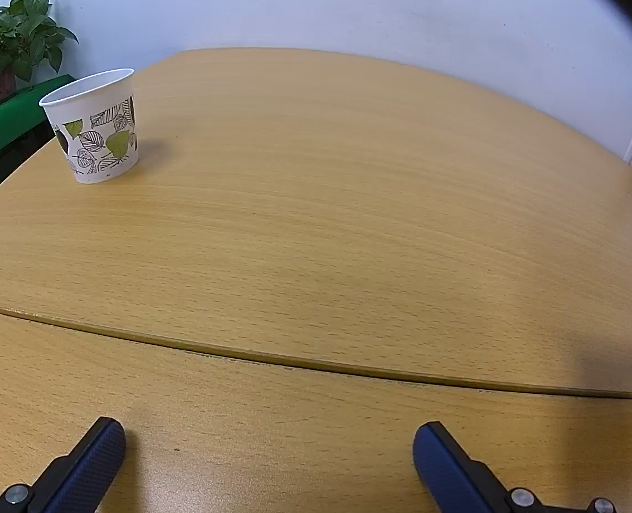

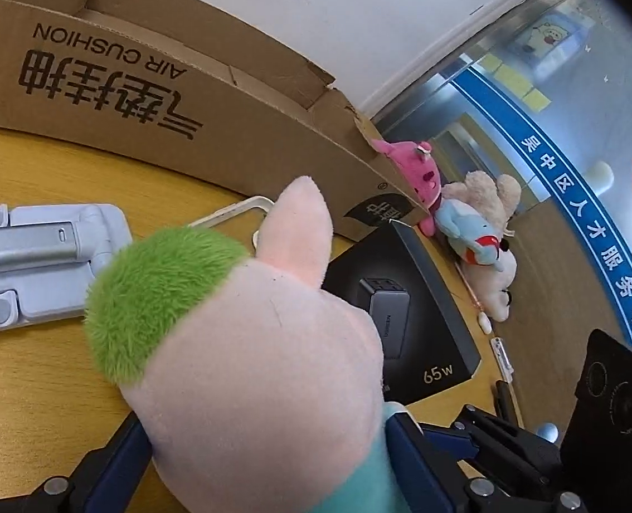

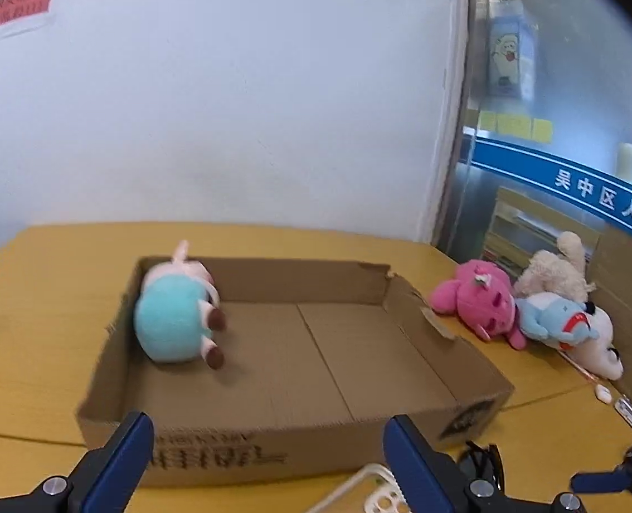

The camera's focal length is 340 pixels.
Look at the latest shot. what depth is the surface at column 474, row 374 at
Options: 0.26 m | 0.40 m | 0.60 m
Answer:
0.40 m
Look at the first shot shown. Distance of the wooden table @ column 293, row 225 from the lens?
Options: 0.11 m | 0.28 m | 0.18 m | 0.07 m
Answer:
0.18 m
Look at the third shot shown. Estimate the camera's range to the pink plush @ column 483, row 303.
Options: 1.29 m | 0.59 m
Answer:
0.59 m
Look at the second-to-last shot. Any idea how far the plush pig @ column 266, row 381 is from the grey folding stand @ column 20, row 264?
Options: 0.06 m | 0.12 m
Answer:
0.12 m
